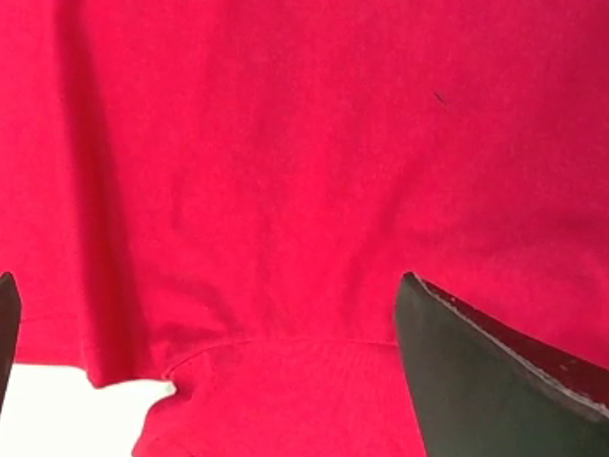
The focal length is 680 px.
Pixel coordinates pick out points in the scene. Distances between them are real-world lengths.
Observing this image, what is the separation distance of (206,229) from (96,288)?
66mm

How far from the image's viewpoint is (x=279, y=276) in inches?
12.14

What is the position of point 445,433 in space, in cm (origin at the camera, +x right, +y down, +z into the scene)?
(2.4, 3.6, 12.4)

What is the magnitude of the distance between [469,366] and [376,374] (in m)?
0.19

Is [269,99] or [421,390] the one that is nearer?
[421,390]

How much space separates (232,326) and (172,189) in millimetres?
71

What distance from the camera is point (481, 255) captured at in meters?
0.27

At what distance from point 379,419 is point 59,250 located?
0.609 ft

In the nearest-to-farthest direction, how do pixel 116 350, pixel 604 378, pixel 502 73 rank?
1. pixel 604 378
2. pixel 502 73
3. pixel 116 350

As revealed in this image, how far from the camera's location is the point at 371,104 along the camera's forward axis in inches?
10.99

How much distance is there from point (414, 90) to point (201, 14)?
0.340 ft

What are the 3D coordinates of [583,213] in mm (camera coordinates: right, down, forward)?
(99, -6, 258)

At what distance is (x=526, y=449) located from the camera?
0.309 ft

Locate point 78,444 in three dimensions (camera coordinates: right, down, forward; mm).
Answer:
(-128, 122, 374)

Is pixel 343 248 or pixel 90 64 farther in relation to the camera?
pixel 90 64

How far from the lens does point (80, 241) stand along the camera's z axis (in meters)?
0.33

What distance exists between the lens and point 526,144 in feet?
0.85

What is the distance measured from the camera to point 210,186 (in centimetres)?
31.3

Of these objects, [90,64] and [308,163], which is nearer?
[308,163]

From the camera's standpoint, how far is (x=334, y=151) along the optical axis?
0.946 ft

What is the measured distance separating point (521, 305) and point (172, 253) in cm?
15.7

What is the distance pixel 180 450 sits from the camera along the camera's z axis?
1.127ft

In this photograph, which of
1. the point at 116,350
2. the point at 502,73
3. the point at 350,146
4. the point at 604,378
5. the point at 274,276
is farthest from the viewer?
the point at 116,350
